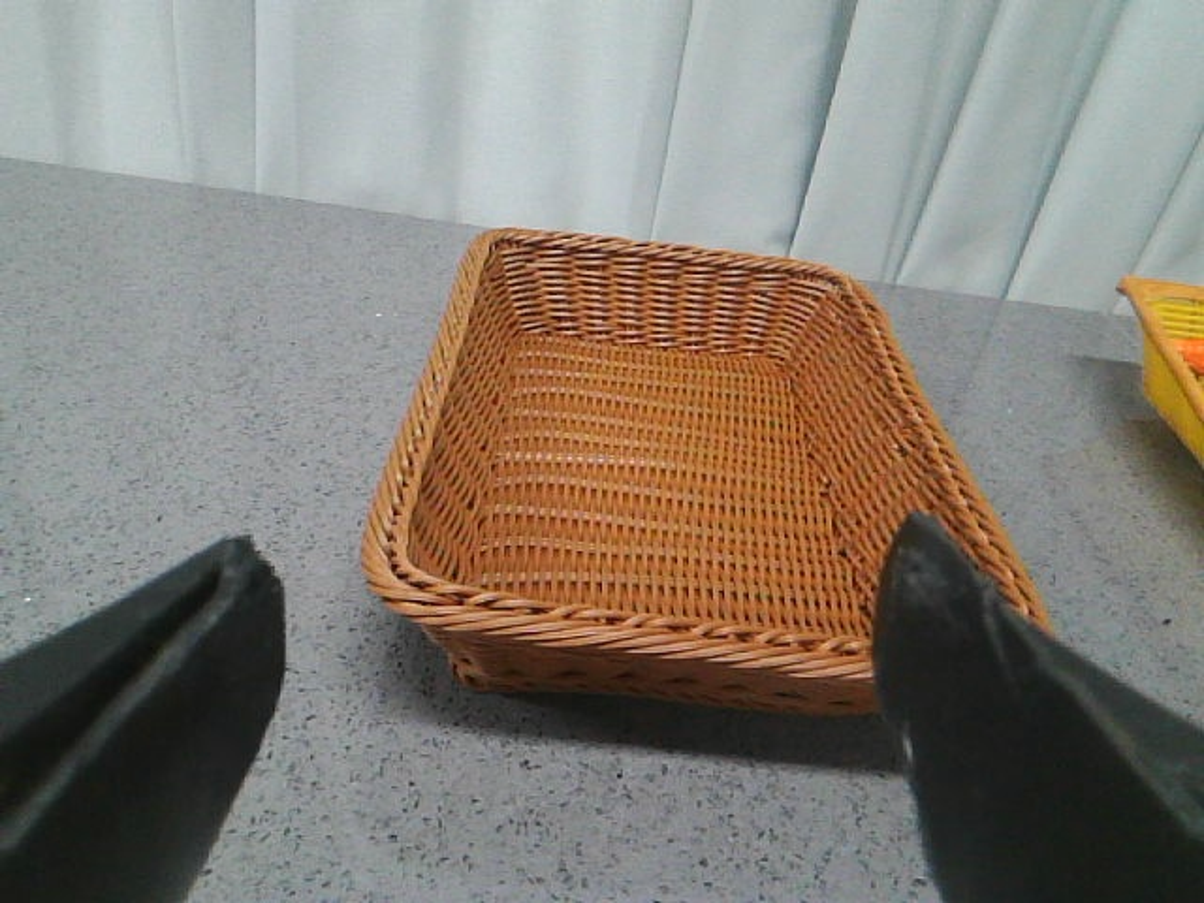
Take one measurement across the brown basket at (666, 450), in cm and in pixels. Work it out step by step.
True size: about 24.4 cm
Opposite edges: (393, 451), (980, 494)
Size in the image = sqrt((980 - 393)^2 + (494 - 451)^2) = 589 px
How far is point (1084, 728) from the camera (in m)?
0.072
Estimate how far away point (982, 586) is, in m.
0.088
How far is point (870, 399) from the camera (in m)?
0.481
